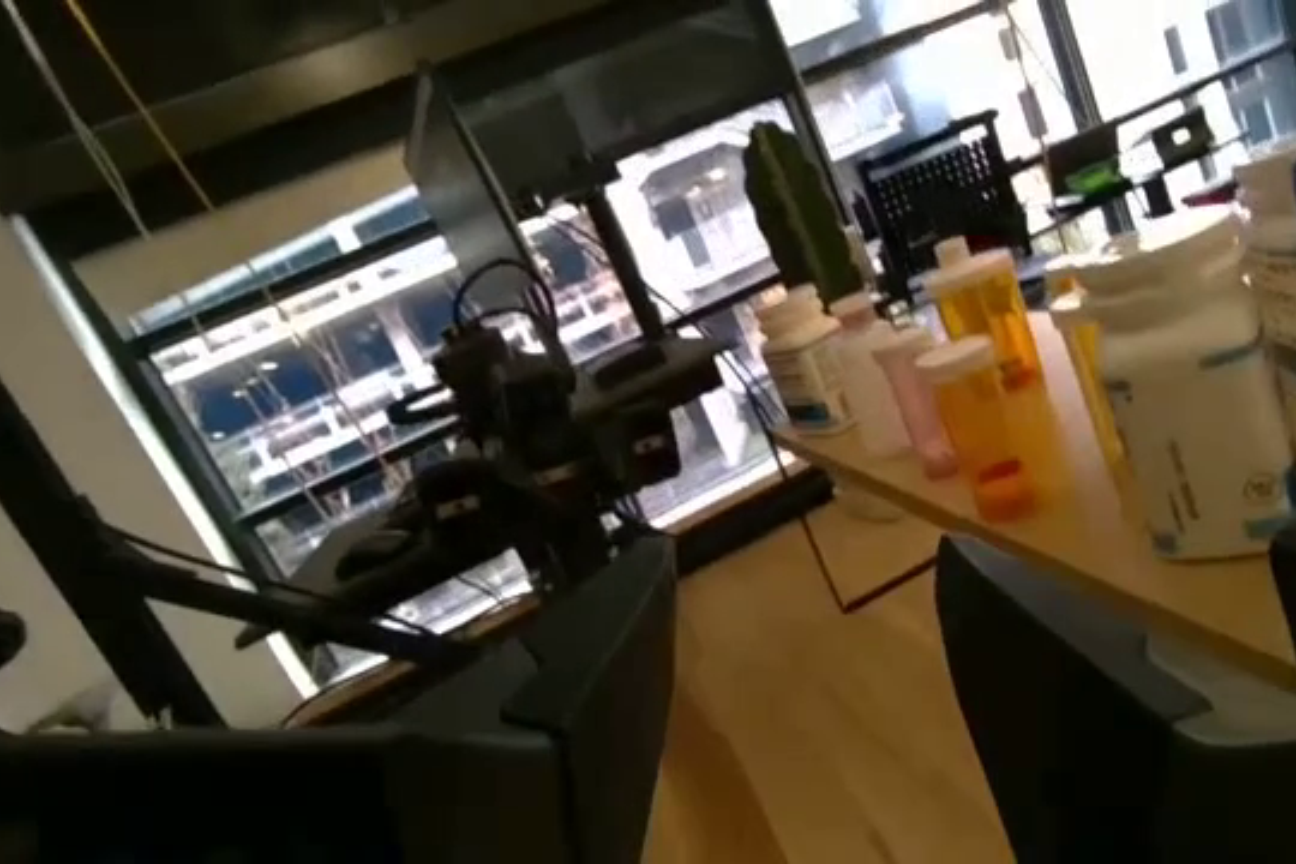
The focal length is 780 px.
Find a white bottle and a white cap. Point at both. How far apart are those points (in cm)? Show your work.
White bottle: pixel (802, 351), depth ≈ 44.1 cm
White cap: pixel (966, 356), depth ≈ 25.7 cm
Difference across the image ≈ 4.5 cm
Depth difference = 44.1 - 25.7 = 18.4 cm
Total distance = sqrt(difference across the image^2 + depth difference^2) = sqrt(4.5^2 + 18.4^2) = 18.9 cm
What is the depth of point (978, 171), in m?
2.456
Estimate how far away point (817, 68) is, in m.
3.908
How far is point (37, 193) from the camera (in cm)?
304.1
